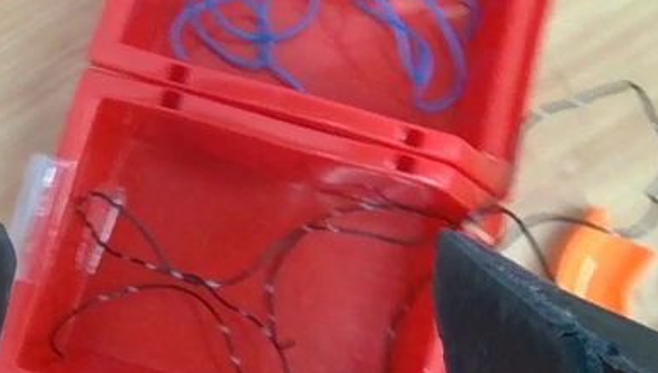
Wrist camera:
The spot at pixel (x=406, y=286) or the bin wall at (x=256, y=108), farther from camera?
The spot at pixel (x=406, y=286).
